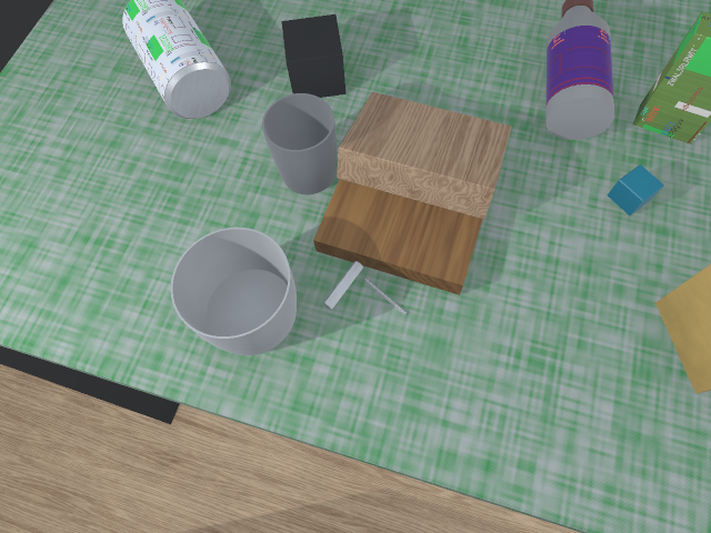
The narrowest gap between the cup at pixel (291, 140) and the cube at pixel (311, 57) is 5.7 cm.
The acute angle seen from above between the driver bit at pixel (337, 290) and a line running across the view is 55 degrees.
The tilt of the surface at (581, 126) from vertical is 0 degrees.
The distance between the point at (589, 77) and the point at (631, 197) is 11.2 cm.
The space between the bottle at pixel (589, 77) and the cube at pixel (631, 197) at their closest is 4.7 cm.
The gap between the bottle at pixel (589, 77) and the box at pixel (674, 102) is 3.1 cm.
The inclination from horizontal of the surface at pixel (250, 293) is 0 degrees.
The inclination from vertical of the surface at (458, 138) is 74 degrees.
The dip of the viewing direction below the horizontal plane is 66 degrees.
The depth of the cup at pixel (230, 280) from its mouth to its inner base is 6.6 cm.
